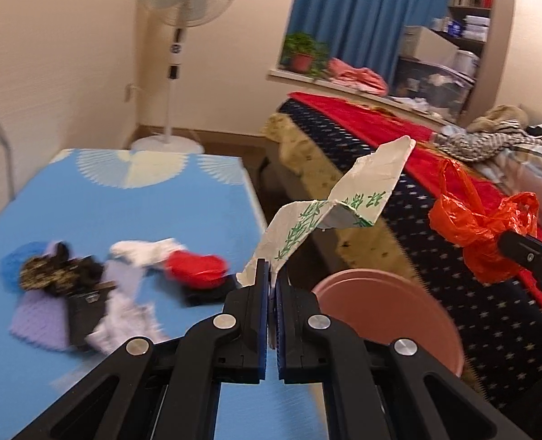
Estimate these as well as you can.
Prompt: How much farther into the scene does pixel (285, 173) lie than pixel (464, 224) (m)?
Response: Close to 0.871m.

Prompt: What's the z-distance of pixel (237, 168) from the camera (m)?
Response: 0.612m from the camera.

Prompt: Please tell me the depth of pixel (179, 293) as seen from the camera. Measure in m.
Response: It's roughly 0.317m from the lens.

